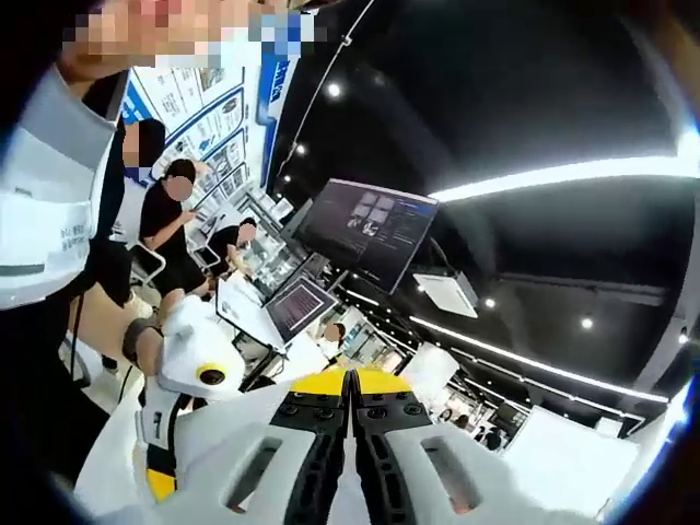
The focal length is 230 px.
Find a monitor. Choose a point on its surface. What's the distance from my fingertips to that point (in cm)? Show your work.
Where the fingertips would meet: at (369, 359), depth: about 12.8 cm
Monitor: at (368, 229), depth: about 83.5 cm
Ahead = object depth - fingertip depth = 83.5 - 12.8 = 70.7 cm
Right of the fingertips: about 5.3 cm
Down from the fingertips: about -19.1 cm
Total distance = sqrt(ahead^2 + right^2 + down^2) = sqrt(70.7^2 + 5.3^2 + (-19.1)^2) = 73.4 cm
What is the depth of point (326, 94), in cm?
223.7
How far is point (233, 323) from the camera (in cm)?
57.0
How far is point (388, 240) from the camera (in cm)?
76.8
